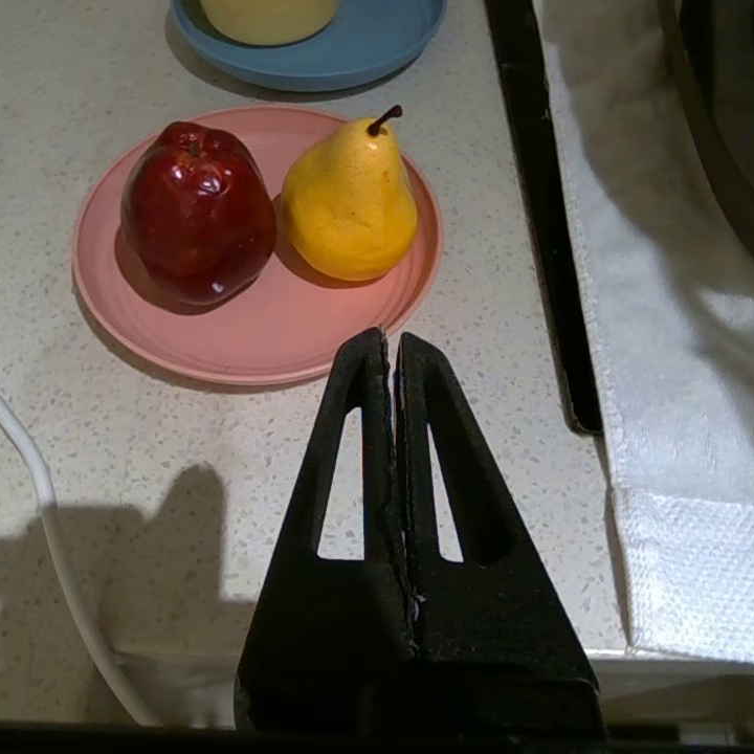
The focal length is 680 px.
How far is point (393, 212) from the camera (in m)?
0.326
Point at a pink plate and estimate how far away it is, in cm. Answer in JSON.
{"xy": [260, 341], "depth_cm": 33.9}
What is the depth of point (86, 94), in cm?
43.5
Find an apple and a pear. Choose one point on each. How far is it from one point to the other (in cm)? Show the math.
Apple: at (195, 211), depth ≈ 30.3 cm
Pear: at (349, 205), depth ≈ 32.0 cm
Offset in the image plane ≈ 7.0 cm
Depth offset = 32.0 − 30.3 = 1.7 cm
Straight-line distance = √(offset in the image plane² + depth offset²) = √(7.0² + 1.7²) = 7.2 cm
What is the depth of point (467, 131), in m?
0.422
